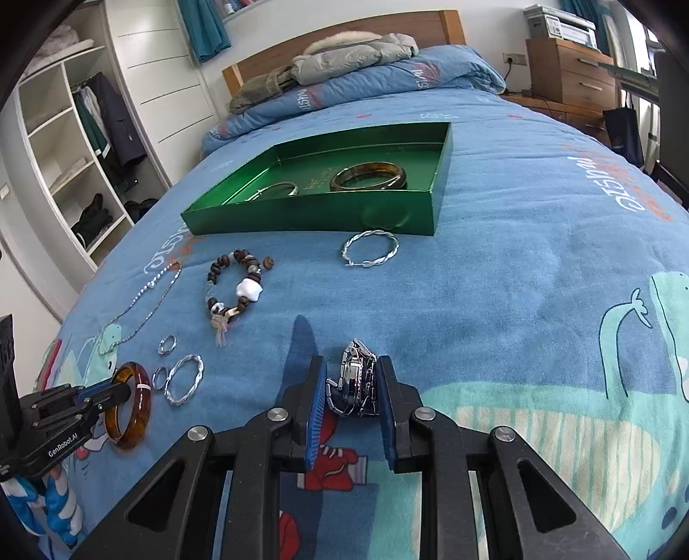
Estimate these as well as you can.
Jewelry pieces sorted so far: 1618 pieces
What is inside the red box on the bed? The box is green, not red, and it has a brown bangle and a silver-colored ring-shaped piece in it.
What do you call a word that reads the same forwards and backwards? A palindrome
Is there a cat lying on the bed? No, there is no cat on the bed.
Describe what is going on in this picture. A gripper holds a shiny silver item above a bed with a blue patterned cover, where bracelets and other jewelry lie around a green box, while a second gripper at the left holds a brown bangle.
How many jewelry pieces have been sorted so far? So far, 1618 pieces have been sorted.
What depth does the camera see the silver metal watch seen at column 355, row 383 at? 0.10 m.
